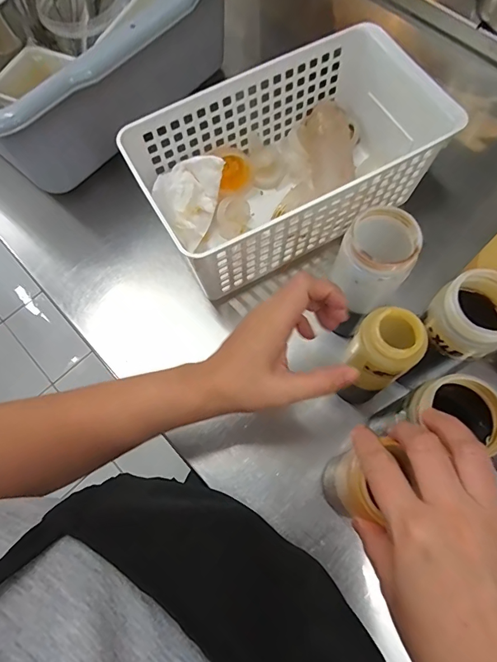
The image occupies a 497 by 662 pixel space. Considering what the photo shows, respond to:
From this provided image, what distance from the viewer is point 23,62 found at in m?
0.50

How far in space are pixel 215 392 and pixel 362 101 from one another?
1.296ft

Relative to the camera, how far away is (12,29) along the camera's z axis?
503mm

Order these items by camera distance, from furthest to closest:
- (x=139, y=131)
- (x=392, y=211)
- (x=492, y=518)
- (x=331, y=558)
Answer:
(x=139, y=131)
(x=331, y=558)
(x=392, y=211)
(x=492, y=518)

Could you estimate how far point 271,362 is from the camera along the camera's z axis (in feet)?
0.95

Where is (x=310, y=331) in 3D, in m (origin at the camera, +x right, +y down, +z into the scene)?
(0.052, 0.001, 0.347)

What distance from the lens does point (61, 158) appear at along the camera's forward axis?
1.566ft

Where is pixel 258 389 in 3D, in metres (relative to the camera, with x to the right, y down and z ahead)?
(0.007, 0.041, 0.290)

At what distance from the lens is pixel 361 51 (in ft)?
1.48

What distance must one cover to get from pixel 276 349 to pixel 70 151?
1.188 feet

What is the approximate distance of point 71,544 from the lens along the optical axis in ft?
0.53

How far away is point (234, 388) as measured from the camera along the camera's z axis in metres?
0.29

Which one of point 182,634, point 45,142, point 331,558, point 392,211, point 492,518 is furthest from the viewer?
point 45,142

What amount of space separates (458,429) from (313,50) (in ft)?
1.34

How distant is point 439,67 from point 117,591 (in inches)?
31.24

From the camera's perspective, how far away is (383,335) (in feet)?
0.96

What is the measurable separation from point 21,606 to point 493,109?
0.79 m

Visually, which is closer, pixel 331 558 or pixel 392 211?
pixel 392 211

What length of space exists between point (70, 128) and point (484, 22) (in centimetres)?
56.0

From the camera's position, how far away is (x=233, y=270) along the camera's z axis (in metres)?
0.41

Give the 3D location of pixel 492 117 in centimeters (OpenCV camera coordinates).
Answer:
(37.0, -32.5, 63.2)

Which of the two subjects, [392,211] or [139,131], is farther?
[139,131]

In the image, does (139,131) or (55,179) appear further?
(55,179)
